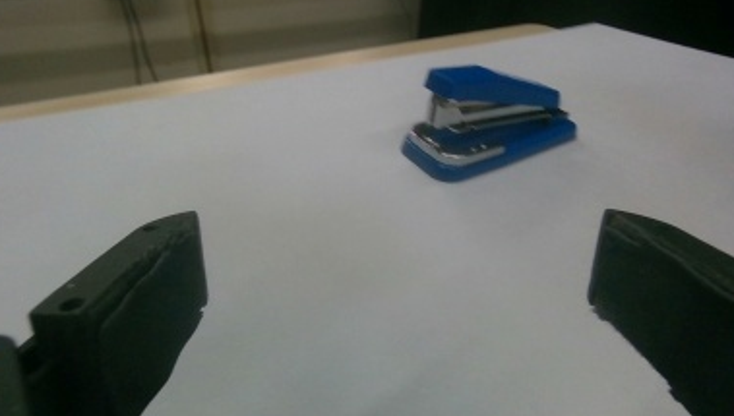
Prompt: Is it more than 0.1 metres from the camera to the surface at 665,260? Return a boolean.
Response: false

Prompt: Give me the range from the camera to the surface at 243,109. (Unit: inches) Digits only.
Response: 13.5

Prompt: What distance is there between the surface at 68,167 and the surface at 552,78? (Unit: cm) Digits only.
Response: 42.7

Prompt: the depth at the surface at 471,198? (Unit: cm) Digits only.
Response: 25.8

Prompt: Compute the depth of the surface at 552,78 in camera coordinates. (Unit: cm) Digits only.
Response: 42.6

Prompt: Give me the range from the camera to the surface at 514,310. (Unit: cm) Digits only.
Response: 19.1

